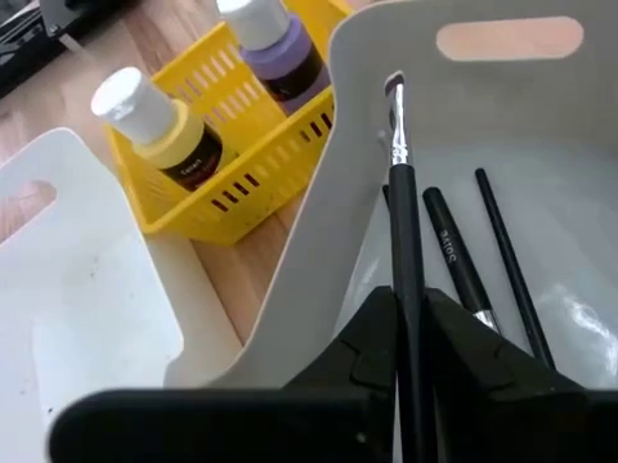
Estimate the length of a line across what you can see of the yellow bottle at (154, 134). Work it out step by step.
True size ≈ 3.2 cm
Edges: (137, 154), (185, 103)
Apparent size = sqrt((185 - 137)^2 + (154 - 103)^2) = 70 px
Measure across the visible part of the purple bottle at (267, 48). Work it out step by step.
True size ≈ 3.1 cm
Edges: (247, 62), (302, 25)
Apparent size = sqrt((302 - 247)^2 + (62 - 25)^2) = 66 px
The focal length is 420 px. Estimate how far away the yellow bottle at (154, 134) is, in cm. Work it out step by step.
Distance from the camera = focal length * true size / apparent size = 420 * 3.2 / 70 = 19.2 cm
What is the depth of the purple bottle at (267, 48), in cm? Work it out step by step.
Distance from the camera = focal length * true size / apparent size = 420 * 3.1 / 66 = 19.7 cm
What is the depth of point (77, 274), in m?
0.281
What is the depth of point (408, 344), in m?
0.089
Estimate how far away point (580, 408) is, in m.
0.037
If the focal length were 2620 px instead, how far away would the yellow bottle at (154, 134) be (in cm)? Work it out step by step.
Distance from the camera = focal length * true size / apparent size = 2620 * 3.2 / 70 = 119.8 cm
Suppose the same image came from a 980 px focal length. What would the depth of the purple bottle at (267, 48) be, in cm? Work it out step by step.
Distance from the camera = focal length * true size / apparent size = 980 * 3.1 / 66 = 46.0 cm
